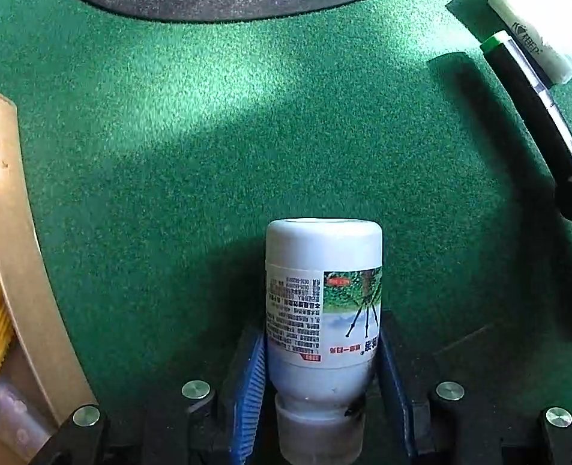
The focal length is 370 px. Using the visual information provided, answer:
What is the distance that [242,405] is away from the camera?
0.07m

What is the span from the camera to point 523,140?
11.7 centimetres

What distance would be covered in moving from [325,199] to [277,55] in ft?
0.17

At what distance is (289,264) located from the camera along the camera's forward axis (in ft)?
0.29

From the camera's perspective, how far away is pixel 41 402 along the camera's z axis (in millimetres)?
106

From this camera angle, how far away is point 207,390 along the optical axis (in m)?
0.07

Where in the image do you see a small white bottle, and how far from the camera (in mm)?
(322, 317), 86 mm

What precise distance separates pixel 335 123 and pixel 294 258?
0.173 ft

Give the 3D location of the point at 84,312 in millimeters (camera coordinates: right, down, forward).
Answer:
(-72, 27, 115)

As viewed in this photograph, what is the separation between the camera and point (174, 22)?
4.56 inches

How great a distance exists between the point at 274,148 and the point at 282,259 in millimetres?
43

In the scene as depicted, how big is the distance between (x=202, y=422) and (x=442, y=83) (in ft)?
0.42

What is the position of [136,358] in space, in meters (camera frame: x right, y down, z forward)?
(-0.052, 0.043, 0.115)

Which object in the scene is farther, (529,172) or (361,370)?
(529,172)

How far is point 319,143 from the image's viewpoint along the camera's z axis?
0.382 ft

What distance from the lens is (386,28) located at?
0.12 m
